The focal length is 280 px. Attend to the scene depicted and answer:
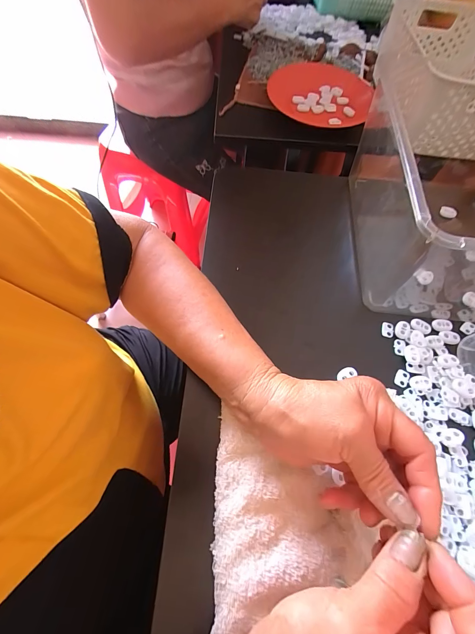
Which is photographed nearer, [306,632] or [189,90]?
[306,632]

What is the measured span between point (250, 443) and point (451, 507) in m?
0.19

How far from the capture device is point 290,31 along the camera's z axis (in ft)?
2.16

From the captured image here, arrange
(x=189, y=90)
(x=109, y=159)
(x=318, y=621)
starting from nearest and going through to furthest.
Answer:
1. (x=318, y=621)
2. (x=189, y=90)
3. (x=109, y=159)

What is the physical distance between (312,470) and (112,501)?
232 millimetres

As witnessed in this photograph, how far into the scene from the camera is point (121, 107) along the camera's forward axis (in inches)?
26.78

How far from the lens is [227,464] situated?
0.24 metres

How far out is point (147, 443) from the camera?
1.052 ft

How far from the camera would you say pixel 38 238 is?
202 millimetres

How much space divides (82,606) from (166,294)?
0.30 meters

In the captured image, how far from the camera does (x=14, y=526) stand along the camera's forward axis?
0.16 metres

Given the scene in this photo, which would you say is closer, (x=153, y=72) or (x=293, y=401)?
(x=293, y=401)

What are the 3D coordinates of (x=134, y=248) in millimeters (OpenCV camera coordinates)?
(-100, -66, 272)

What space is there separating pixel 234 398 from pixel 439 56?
2.784 ft

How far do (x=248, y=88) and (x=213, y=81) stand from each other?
0.34 metres

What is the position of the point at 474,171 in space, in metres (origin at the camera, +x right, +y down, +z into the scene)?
(0.431, -0.264, 0.508)

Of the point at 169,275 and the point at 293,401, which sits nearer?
the point at 293,401

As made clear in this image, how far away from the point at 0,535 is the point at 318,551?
21.1 cm

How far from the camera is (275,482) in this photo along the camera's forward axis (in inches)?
9.13

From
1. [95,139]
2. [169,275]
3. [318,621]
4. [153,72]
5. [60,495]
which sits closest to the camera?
[318,621]

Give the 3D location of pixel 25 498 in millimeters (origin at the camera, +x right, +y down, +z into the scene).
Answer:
(-127, 109, 168)

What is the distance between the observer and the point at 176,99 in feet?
2.15

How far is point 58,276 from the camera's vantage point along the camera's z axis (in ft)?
0.73
